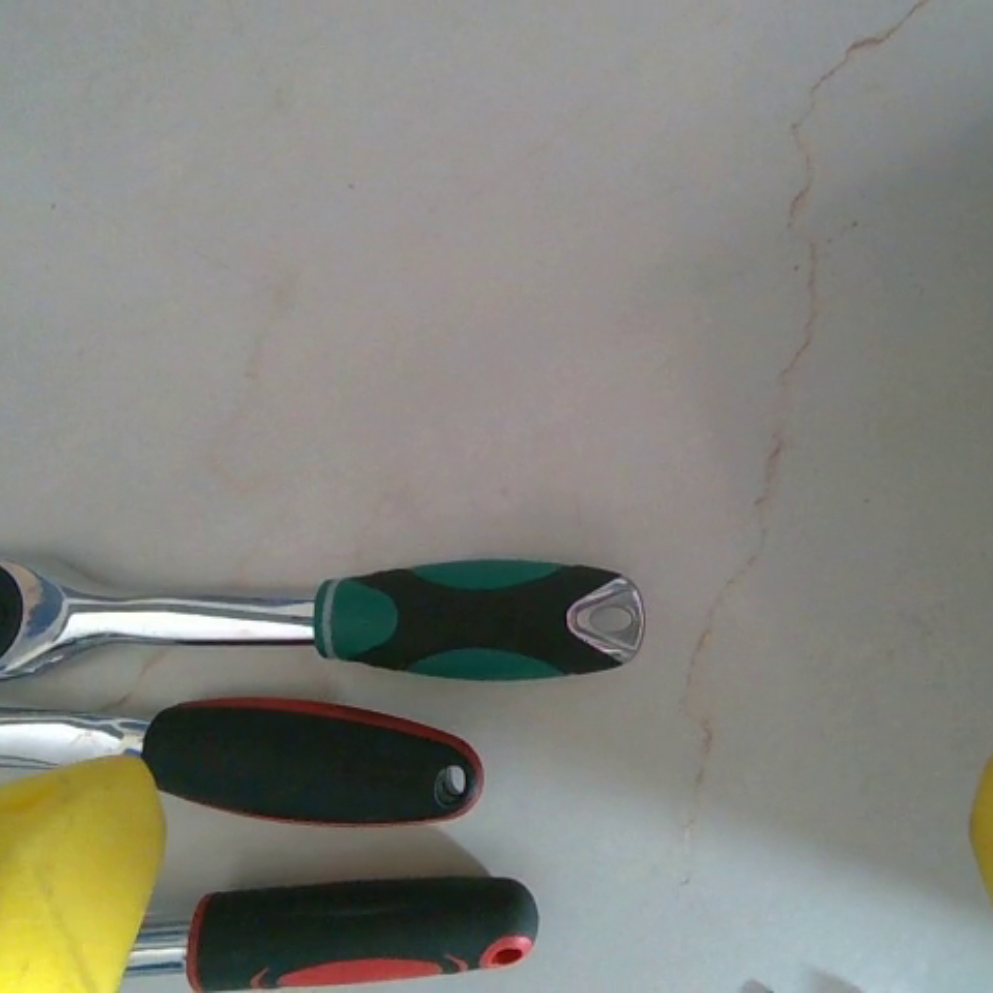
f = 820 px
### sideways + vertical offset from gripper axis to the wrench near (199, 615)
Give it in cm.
7.5 cm to the left; 2.4 cm down

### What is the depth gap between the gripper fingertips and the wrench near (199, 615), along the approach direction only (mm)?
71 mm

